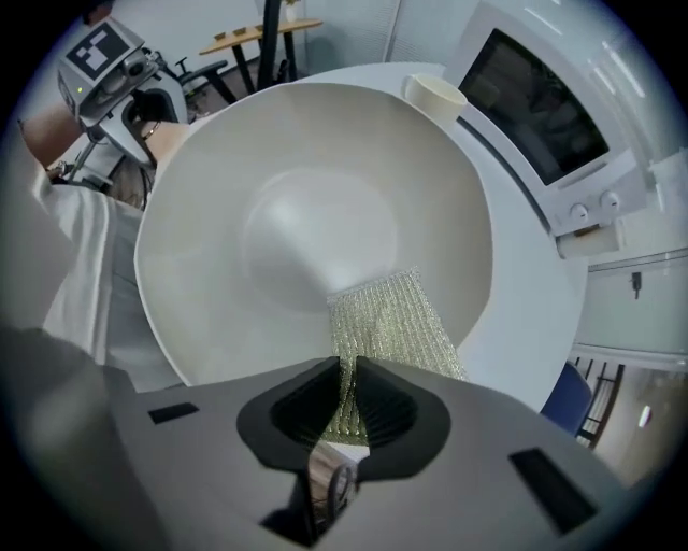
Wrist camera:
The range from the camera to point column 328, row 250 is 18.2 centimeters.
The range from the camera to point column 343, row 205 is 18.4 centimeters.
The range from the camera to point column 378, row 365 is 9.1 centimeters.
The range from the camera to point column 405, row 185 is 16.8 centimeters.
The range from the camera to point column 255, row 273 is 17.5 centimeters.
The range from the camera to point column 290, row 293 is 17.6 centimeters.
